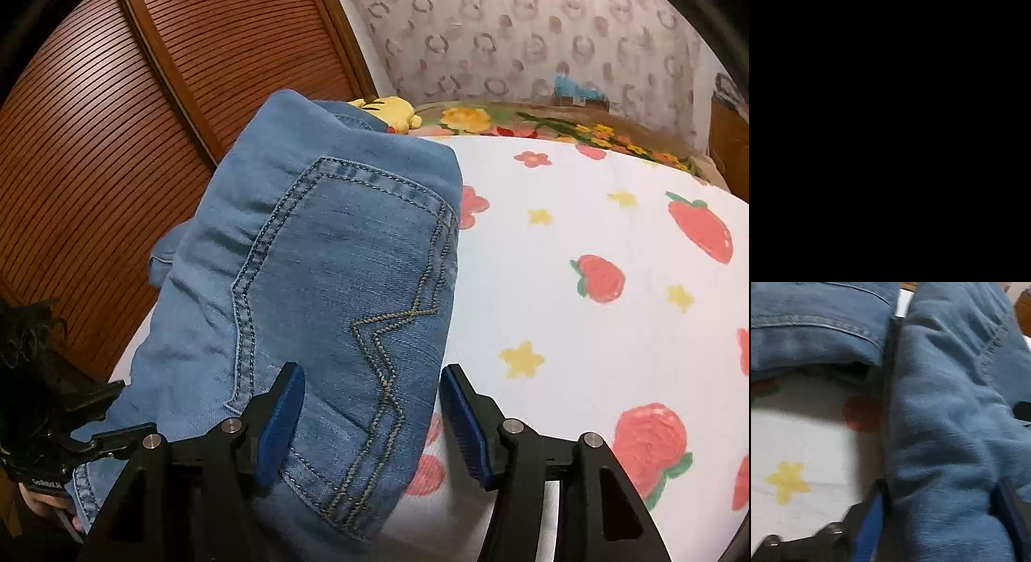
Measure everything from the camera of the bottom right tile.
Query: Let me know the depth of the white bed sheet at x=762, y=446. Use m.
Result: Approx. 0.121 metres.
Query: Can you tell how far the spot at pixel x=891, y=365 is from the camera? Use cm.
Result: Approx. 15.7 centimetres.
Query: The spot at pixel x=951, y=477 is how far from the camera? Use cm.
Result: Approx. 9.0 centimetres.
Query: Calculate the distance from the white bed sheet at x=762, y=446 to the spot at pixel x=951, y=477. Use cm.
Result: Approx. 10.6 centimetres.
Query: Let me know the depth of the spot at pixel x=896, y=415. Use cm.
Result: Approx. 11.4 centimetres.
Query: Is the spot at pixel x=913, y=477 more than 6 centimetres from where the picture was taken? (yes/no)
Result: Yes.
